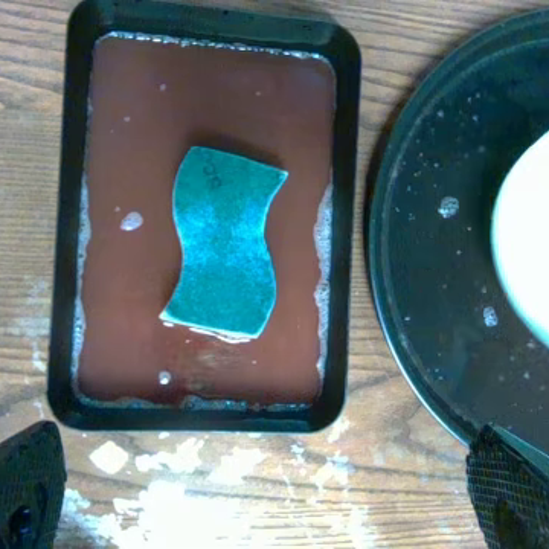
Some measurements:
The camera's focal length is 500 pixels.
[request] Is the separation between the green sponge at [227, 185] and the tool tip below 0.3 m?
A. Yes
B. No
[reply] A.
